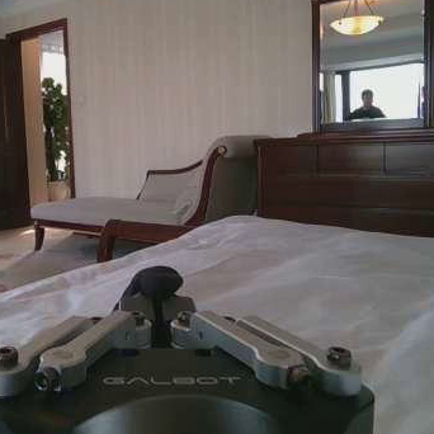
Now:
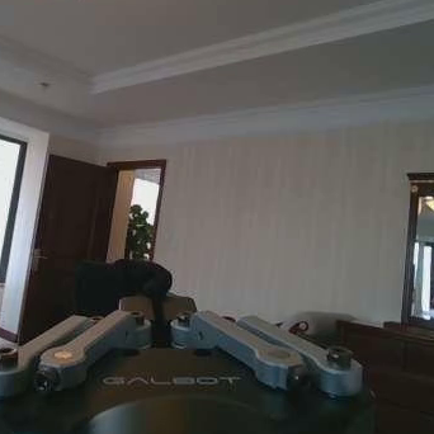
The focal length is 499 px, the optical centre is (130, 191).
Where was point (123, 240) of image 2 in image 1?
[40, 115]
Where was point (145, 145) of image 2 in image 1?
[41, 7]
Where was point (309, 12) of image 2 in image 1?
out of view
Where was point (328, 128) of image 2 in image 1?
out of view
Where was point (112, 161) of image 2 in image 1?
[11, 32]
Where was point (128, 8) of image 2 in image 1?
out of view
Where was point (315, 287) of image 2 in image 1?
[232, 117]
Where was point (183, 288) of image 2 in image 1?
[106, 147]
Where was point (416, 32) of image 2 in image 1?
out of view
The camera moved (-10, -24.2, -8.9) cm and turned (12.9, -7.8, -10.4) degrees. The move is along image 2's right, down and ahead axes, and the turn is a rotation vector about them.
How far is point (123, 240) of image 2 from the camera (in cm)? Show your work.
In image 1: (40, 115)
Lens distortion: small
Corrected for the turn = (40, 115) rotated by (-12.9, 7.8, 10.4) degrees = (114, 219)
Parallax in y = 219 − 240 = -21 px
Pixels from centre = 219 − 191 = 28 px
Depth = (focal length × move down − pixels from centre × move ahead) ÷ parallax = (499 × (-24.2) − 28 × (-8.9)) ÷ (-21) = (-12075.8 − (-249.2)) ÷ (-21) = -11826.6 ÷ (-21) = 563.2 cm
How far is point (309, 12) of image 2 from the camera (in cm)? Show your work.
In image 1: out of view, so can't triangulate
Estimated depth ≈ 278.3 cm
